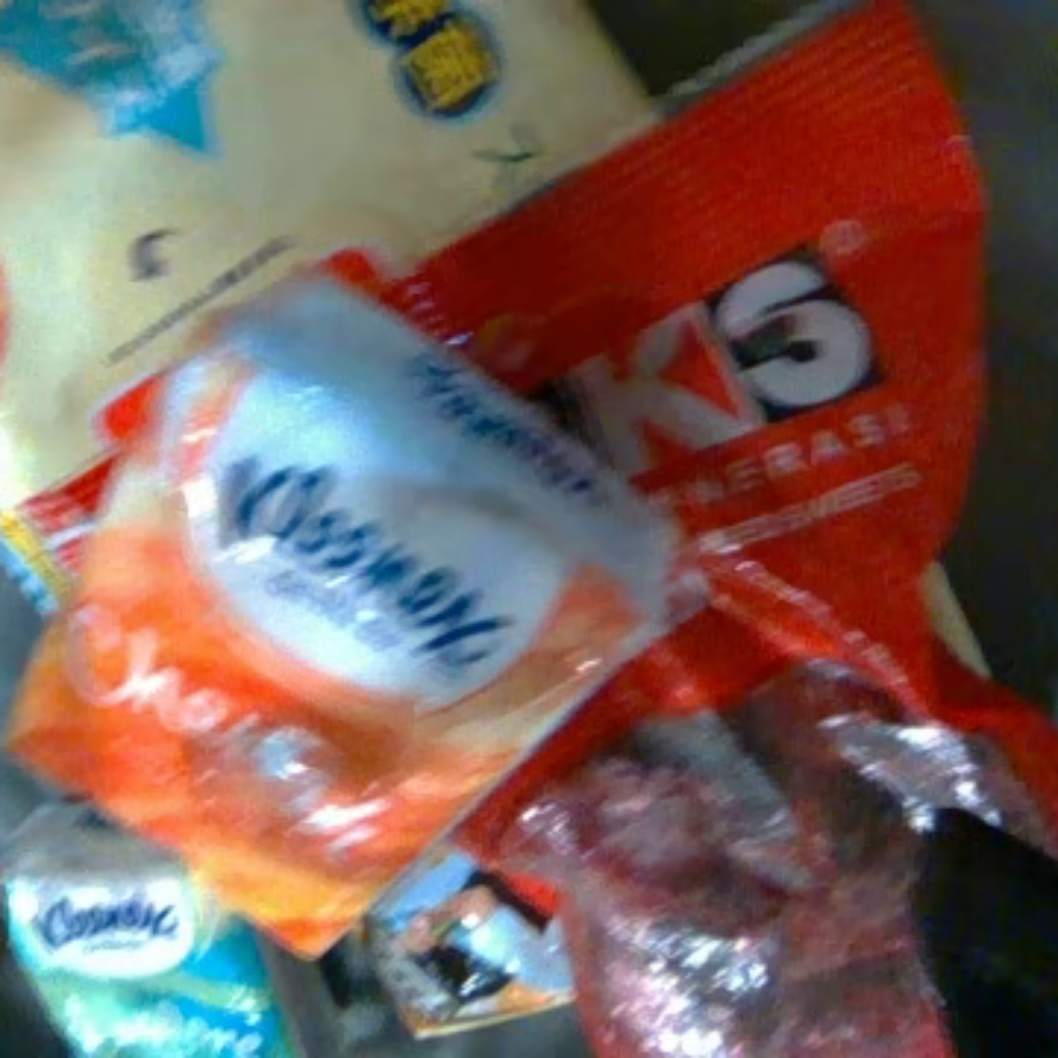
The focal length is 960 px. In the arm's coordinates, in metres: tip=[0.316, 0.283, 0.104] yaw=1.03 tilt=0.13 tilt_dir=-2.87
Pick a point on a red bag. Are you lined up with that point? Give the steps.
Red bag: pixel (815, 386)
Where the gripper would land: (469, 787)
Offset right in the picture ≈ 0.038 m
Offset up in the picture ≈ 0.042 m
Picture right, in the arm's axes = (cos(yaw), sin(yaw)) = (cos(1.03), sin(1.03)) = (0.515, 0.857)
Picture up, in the arm's axes = (-sin(yaw), cos(yaw)) = (-0.857, 0.515)
Move = offset right · picture right + offset up · picture up = 0.038 · (0.515, 0.857) + 0.042 · (-0.857, 0.515) = (-0.016, 0.054) m
Goal = tip + move = (0.316, 0.283) + (-0.016, 0.054) = (0.300, 0.337) m
Length of the move = √((-0.016)² + 0.054²) = 0.056 m
Lined up (within 0.02 m)? 0.056 ≥ 0.02, so no
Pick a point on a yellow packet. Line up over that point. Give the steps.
Yellow packet: pixel (54, 177)
Where the gripper would land: (469, 787)
Offset right in the picture ≈ -0.054 m
Offset up in the picture ≈ 0.064 m
Picture right, in the arm's axes = (cos(yaw), sin(yaw)) = (cos(1.03), sin(1.03)) = (0.515, 0.857)
Picture up, in the arm's axes = (-sin(yaw), cos(yaw)) = (-0.857, 0.515)
Move = offset right · picture right + offset up · picture up = -0.054 · (0.515, 0.857) + 0.064 · (-0.857, 0.515) = (-0.083, -0.013) m
Goal = tip + move = (0.316, 0.283) + (-0.083, -0.013) = (0.233, 0.270) m
Length of the move = √((-0.083)² + (-0.013)²) = 0.084 m
Lined up to begin with (within 0.02 m)? 0.084 ≥ 0.02, so no
